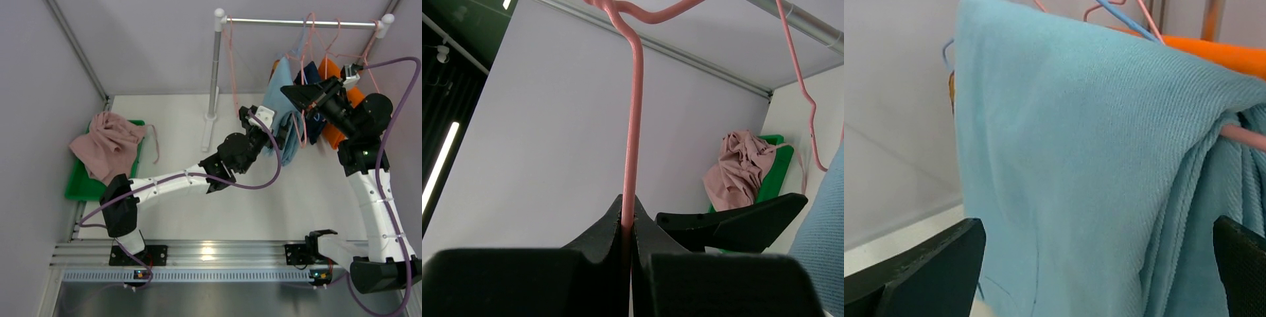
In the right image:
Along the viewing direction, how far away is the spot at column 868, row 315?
8.0 cm
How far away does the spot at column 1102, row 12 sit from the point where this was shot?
67.6 cm
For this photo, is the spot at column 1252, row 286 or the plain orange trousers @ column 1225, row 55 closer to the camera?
The spot at column 1252, row 286
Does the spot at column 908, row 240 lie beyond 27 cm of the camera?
Yes
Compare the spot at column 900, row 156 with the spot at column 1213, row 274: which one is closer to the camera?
The spot at column 1213, row 274
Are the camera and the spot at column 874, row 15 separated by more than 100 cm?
No
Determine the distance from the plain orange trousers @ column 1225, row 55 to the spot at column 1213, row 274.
33.1 cm
